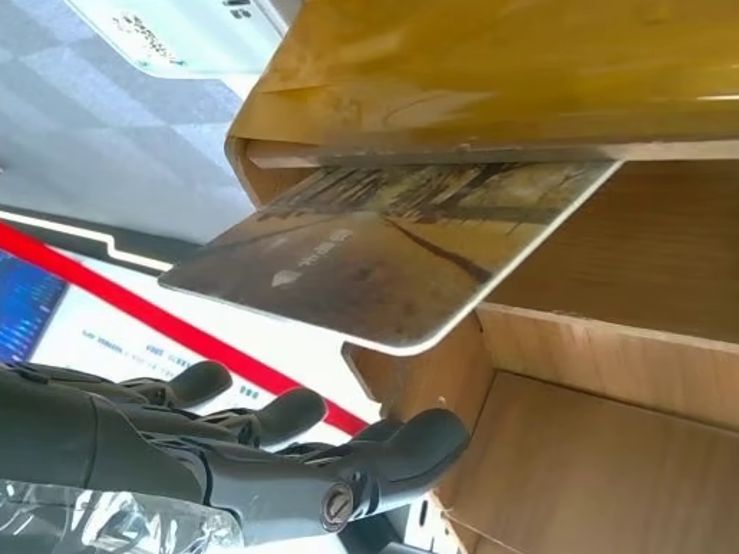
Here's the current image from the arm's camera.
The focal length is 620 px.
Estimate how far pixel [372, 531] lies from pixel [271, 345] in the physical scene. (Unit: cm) Around 232.1 cm.
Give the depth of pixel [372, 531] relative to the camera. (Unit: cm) Pixel [372, 531] sits about 112.4 cm away.
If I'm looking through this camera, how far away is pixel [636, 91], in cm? Around 7.9 cm.
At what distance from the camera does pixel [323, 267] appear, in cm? Around 7.9 cm.
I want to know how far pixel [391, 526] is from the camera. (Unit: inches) It's 45.8 in away.
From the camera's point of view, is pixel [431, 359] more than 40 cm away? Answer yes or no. No
